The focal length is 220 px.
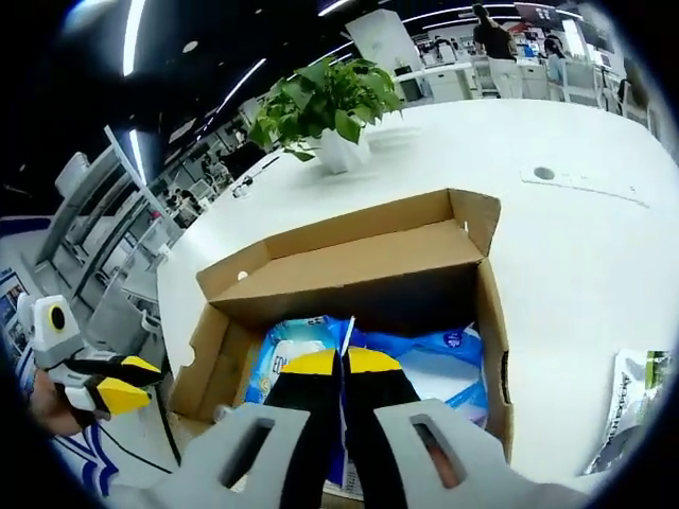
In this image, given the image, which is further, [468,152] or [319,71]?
[468,152]

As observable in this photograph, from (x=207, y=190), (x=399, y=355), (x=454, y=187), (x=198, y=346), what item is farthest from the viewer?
(x=207, y=190)

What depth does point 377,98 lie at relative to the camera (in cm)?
40.6

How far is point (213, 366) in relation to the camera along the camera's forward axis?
21.3cm

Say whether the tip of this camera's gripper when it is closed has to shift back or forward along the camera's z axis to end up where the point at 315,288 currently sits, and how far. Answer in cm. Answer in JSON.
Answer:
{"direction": "forward", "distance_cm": 4.4}

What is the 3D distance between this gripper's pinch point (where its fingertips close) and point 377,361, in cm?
3.6

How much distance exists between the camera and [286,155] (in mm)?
1107

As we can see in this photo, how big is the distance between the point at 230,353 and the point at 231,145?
6.149m

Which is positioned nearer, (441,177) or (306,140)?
(441,177)

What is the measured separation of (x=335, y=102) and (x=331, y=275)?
389 millimetres

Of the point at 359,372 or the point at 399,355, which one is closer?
the point at 359,372

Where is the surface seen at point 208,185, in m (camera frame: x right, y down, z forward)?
(-3.011, -1.503, 4.317)

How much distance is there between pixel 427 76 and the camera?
2.021m

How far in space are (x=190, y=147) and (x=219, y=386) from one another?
6.225 m

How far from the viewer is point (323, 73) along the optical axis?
1.095 ft

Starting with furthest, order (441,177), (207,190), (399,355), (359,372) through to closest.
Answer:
(207,190)
(441,177)
(399,355)
(359,372)

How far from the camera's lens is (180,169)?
4370 mm

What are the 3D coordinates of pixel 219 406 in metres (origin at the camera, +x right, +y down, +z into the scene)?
(-0.147, 0.188, 0.191)

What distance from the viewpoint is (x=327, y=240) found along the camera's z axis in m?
0.324

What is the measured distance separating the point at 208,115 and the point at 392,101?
6.043m

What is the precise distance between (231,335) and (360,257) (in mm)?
195

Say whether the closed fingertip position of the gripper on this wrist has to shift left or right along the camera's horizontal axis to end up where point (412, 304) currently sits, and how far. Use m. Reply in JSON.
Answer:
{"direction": "right", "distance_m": 0.043}

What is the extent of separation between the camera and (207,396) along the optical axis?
18.9 centimetres

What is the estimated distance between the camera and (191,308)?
454mm

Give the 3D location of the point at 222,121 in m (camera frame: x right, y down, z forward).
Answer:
(-3.090, -3.387, 4.540)

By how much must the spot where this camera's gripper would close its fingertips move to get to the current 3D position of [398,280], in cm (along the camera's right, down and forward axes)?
(2.8, -3.5, 1.9)
